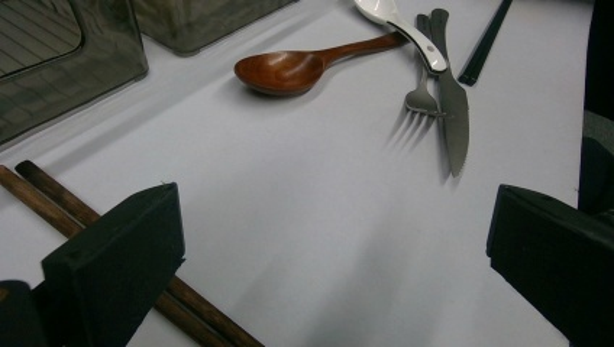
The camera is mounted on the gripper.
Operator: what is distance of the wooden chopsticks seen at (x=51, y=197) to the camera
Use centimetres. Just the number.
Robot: 14
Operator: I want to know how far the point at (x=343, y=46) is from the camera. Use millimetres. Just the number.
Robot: 236
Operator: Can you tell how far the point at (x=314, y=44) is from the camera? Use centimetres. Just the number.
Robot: 25
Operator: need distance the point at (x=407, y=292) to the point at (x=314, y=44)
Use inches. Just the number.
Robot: 8
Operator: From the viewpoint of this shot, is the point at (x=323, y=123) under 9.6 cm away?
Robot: No
